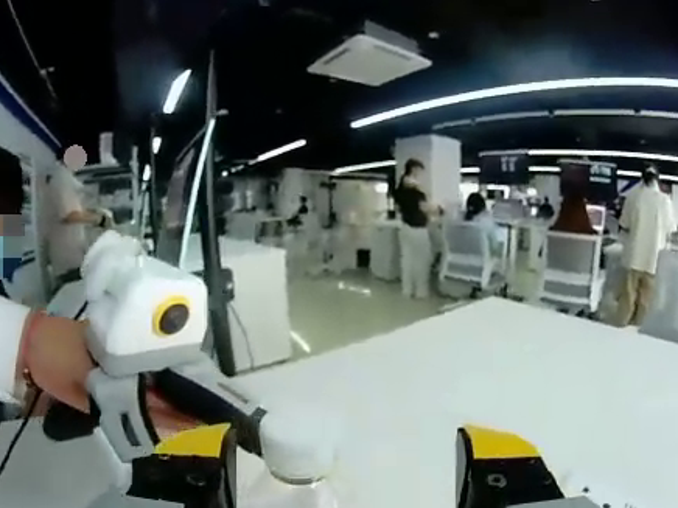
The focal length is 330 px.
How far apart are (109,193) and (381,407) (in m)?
4.636

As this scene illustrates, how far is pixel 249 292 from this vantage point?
182.2 cm

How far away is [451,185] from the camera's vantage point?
5.343 m

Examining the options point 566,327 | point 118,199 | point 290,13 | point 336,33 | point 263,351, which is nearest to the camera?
point 566,327

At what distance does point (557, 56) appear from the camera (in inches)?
91.09

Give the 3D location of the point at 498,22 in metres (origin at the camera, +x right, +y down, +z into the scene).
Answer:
(1.347, -2.030, 2.055)

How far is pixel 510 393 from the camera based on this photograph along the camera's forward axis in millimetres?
402

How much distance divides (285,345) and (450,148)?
4682 millimetres

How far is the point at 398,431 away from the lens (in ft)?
1.142

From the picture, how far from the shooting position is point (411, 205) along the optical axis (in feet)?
11.477

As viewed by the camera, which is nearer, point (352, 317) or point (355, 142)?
point (352, 317)

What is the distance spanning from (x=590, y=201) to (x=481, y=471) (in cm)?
328.5

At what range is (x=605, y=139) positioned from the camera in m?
3.719

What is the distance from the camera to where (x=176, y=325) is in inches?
6.95

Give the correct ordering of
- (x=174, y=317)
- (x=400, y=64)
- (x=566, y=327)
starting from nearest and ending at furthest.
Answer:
1. (x=174, y=317)
2. (x=566, y=327)
3. (x=400, y=64)

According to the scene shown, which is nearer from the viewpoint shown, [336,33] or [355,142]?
[336,33]

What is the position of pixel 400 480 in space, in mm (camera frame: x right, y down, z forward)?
(62, 223, 264)

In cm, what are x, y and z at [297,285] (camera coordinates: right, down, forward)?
(-52.4, 39.2, 415.7)

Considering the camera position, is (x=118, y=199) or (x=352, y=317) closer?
(x=352, y=317)

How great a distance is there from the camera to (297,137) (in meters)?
5.328

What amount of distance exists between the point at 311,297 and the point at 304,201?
7.078ft

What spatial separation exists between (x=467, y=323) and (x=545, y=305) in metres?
1.818

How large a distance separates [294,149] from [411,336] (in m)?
5.207
